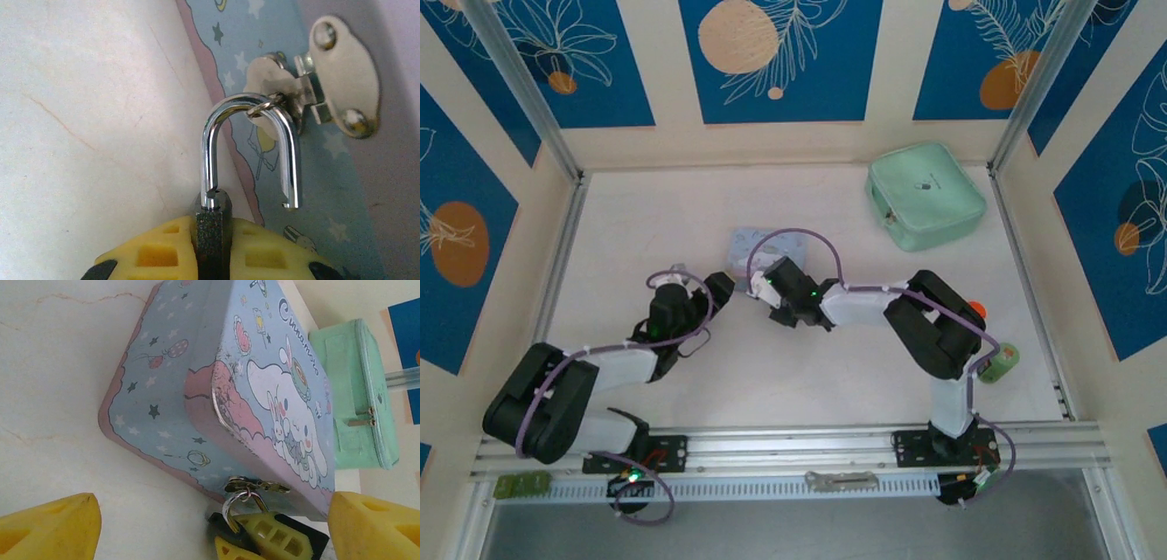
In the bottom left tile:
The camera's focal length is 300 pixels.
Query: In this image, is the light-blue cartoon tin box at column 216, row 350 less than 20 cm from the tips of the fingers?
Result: yes
